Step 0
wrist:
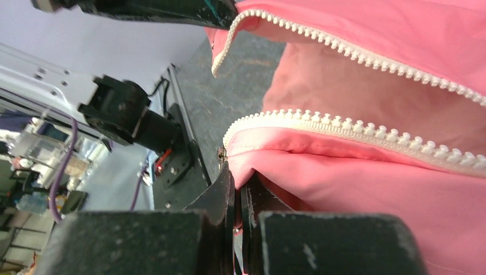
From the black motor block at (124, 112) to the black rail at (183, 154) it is 4 inches.
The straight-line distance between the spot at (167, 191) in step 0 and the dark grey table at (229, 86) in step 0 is 8 inches.
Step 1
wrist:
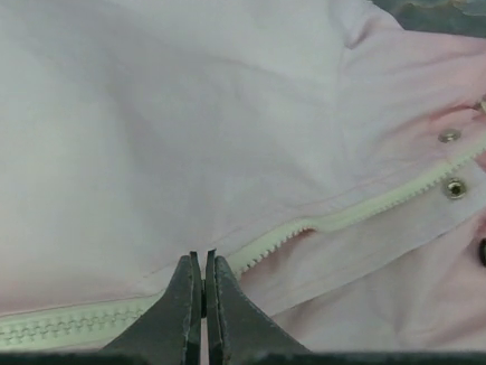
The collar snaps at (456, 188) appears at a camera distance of 10 inches.
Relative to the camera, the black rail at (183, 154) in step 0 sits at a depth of 16 inches.
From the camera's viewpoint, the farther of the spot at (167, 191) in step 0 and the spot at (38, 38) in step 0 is the spot at (38, 38) in step 0.
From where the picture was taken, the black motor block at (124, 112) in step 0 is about 14 inches away.
